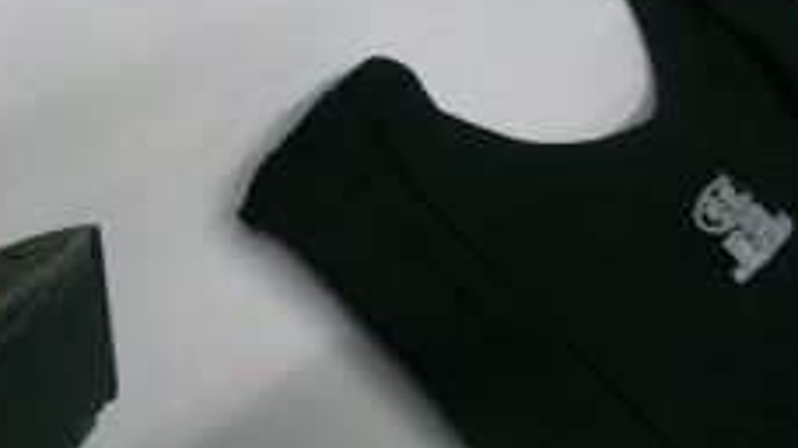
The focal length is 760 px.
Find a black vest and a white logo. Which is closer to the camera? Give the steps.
Black vest: at (652, 362), depth ≈ 16.7 cm
White logo: at (743, 222), depth ≈ 20.0 cm
Comparison: 16.7 < 20.0
Closer: black vest
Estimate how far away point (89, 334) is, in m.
0.085
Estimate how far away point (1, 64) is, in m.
0.153
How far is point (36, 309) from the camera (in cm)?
7.3
